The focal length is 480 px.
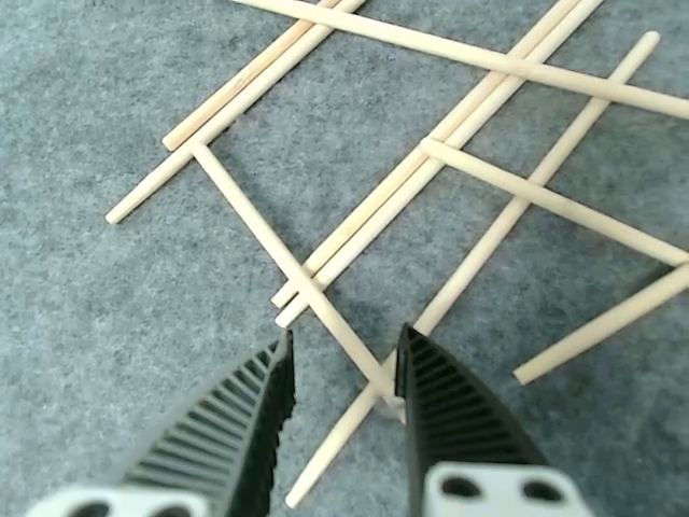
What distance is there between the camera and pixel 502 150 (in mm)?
168

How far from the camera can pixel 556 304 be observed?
0.154 meters

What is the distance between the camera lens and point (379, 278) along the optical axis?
163mm

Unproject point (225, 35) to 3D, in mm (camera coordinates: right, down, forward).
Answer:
(-46, -88, 191)

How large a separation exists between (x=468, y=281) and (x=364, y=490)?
0.072m

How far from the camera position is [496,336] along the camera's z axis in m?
0.154

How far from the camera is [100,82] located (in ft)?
0.637

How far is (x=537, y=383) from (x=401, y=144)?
91 mm

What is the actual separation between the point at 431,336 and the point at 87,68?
0.171 metres

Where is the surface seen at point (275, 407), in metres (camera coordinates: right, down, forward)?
(-0.015, 0.032, 0.106)

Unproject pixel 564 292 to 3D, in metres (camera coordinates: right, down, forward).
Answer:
(0.070, 0.010, 0.154)

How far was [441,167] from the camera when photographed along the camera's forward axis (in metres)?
0.169

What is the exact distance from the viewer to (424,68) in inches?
7.00

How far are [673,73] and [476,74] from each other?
0.215 feet

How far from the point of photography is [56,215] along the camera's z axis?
0.184 meters

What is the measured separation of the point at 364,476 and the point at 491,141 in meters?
0.118

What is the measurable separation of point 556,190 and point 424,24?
3.09 inches

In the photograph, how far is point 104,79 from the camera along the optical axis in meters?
0.194
